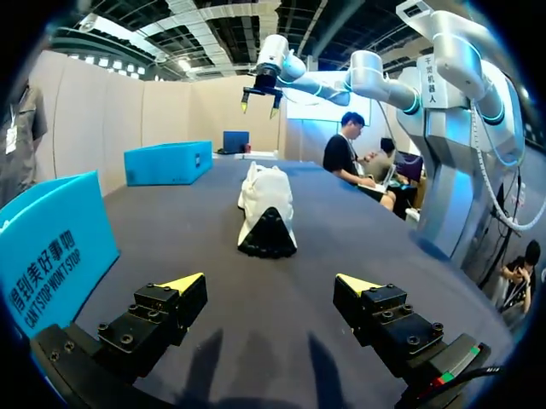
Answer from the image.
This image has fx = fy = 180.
Operator: What depth would a depth sensor at the camera report for the white shoe @ 266,214? Reply in plain English.
Robot: The distance from the camera to the white shoe @ 266,214 comes out to 9.2 in.
Operator: How far does the surface at 398,96 sit from the white shoe @ 266,214? Reply in plain English.
Robot: The segment joining the white shoe @ 266,214 and the surface at 398,96 has a length of 26.2 in.
Operator: Does the surface at 407,126 sit beyond the 41 in mark from the camera?
Robot: no
Operator: in the picture how much farther away the surface at 293,126 is than the surface at 398,96
Reply in plain English.
Robot: The front-to-back separation from the surface at 398,96 back to the surface at 293,126 is 68.7 in.
Operator: What's the distance to the surface at 328,308 from the camera position? Reply in plain English.
Robot: The z-distance from the camera to the surface at 328,308 is 6.9 in.
Operator: Is the surface at 372,209 in excess of 42 in from the lens?
Robot: no
